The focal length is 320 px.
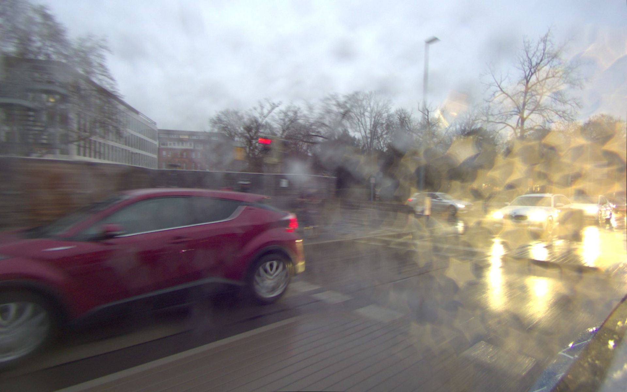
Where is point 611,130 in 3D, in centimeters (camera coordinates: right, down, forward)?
(4224, -831, 4537)

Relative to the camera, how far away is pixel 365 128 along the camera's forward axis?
7850cm

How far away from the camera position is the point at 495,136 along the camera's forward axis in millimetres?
37916

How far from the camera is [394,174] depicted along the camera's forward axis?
46435 mm

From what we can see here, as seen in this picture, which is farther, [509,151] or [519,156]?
[519,156]

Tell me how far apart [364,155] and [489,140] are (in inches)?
827

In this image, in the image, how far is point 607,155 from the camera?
44.8m

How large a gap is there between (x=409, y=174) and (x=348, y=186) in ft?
50.8

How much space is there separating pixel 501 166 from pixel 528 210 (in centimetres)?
5493

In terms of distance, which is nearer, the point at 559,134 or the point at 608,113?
the point at 559,134

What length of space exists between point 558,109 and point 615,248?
4056 cm

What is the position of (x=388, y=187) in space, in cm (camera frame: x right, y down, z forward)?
(991, -54, 4047)

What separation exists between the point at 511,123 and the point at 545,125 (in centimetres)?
387

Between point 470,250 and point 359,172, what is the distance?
43863 millimetres

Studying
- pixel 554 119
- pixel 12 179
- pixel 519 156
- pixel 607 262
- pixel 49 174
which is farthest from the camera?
pixel 519 156

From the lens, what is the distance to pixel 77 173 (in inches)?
356

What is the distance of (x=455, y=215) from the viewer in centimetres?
2132

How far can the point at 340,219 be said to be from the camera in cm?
1559

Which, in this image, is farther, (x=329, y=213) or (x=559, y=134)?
(x=559, y=134)

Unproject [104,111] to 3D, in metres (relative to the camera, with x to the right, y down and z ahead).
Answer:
(-24.21, -9.20, 38.43)

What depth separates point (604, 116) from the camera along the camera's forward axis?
4443cm

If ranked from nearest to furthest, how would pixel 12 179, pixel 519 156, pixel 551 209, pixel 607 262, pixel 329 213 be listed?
pixel 607 262, pixel 12 179, pixel 551 209, pixel 329 213, pixel 519 156

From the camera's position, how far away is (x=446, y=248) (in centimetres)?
851
